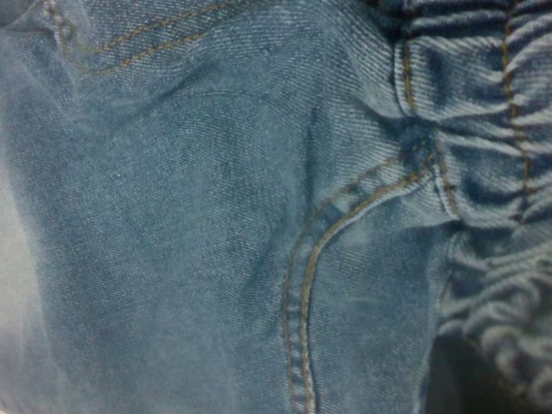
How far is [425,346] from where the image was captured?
16.1cm

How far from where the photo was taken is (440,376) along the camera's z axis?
0.118 meters

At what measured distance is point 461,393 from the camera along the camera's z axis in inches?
3.96

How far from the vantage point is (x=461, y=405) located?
9.7 centimetres

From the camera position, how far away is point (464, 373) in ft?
0.350
